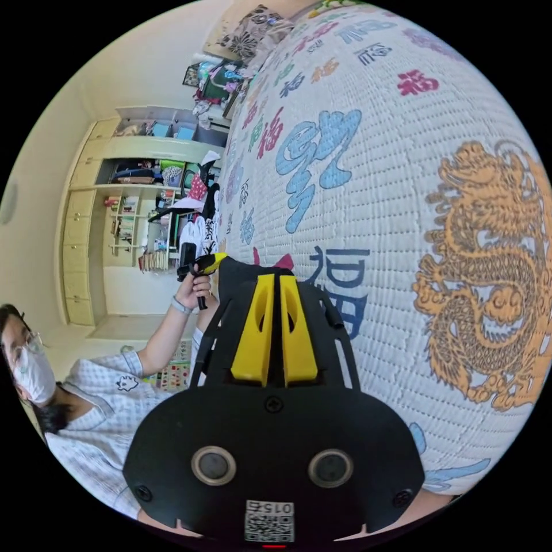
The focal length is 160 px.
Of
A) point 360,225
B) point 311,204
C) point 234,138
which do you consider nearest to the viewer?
point 360,225

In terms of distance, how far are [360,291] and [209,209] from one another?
68.9 centimetres

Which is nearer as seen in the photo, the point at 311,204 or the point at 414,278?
the point at 414,278

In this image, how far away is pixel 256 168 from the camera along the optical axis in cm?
28.7

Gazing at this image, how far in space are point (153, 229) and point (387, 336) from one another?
2.888m

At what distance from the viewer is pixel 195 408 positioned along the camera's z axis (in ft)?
0.131

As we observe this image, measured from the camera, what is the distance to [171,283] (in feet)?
7.805

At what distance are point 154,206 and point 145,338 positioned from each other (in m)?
2.024

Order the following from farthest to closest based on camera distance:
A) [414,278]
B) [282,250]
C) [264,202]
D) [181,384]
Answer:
[181,384] → [264,202] → [282,250] → [414,278]

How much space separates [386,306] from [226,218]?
51.4cm

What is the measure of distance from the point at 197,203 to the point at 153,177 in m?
1.414

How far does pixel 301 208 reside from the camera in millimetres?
172

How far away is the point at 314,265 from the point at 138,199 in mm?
2973

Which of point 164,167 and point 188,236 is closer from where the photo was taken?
point 188,236

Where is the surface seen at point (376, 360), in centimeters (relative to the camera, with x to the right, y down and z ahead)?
(7.4, 5.9, 9.5)

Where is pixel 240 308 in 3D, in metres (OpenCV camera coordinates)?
(-0.019, 0.016, 0.088)

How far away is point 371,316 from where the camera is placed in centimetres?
10.4

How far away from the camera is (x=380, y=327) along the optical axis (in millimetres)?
97

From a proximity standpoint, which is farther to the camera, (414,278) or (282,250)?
(282,250)

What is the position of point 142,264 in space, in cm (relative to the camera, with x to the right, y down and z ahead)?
(-184.5, -19.8, 181.5)

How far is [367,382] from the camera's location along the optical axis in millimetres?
97

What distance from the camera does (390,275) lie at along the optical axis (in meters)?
0.093

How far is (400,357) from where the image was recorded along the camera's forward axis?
0.261 ft
